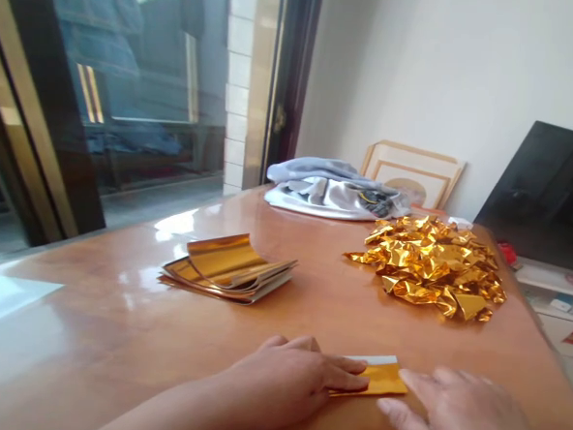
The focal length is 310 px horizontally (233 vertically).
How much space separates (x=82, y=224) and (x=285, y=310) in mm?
600

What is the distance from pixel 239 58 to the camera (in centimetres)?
148.1

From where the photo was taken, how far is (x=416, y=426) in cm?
19.9

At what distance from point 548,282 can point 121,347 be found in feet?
5.014

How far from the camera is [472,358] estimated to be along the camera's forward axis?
33.5 cm

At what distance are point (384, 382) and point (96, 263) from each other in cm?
47.9

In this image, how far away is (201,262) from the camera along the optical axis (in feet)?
1.716

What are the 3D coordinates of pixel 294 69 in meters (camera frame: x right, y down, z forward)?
(0.061, -0.707, 1.370)

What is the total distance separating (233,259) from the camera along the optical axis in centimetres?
53.9

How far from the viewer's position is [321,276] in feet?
1.901

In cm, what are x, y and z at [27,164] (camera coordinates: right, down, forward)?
(-46.8, -10.9, 83.7)

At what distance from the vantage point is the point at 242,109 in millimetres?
1552

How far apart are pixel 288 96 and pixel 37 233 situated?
39.66 inches

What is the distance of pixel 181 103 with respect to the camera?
162.74 inches

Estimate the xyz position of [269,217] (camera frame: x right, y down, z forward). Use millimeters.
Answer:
(-68, 25, 1683)

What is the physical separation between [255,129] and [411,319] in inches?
61.08

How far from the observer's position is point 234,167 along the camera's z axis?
5.527 feet
